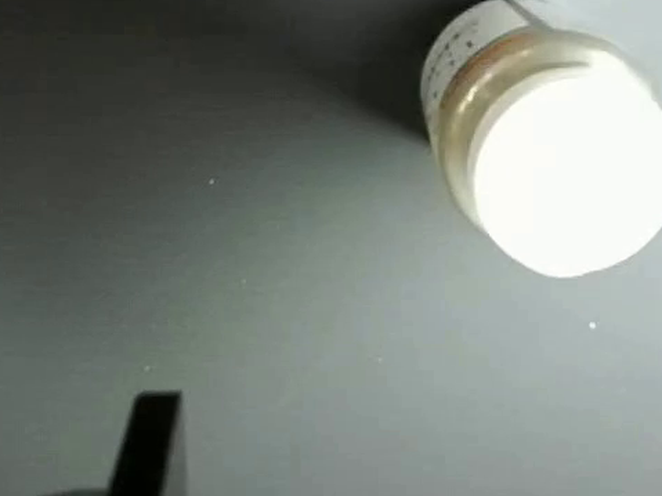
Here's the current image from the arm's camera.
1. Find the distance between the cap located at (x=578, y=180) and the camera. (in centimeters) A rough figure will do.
21 cm
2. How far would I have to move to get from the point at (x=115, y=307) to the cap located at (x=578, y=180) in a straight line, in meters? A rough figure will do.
0.18 m
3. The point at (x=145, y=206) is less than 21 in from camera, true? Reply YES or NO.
YES
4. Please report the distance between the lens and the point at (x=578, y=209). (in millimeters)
210 mm
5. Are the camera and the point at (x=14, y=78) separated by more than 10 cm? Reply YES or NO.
YES
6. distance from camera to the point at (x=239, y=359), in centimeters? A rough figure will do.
34 cm
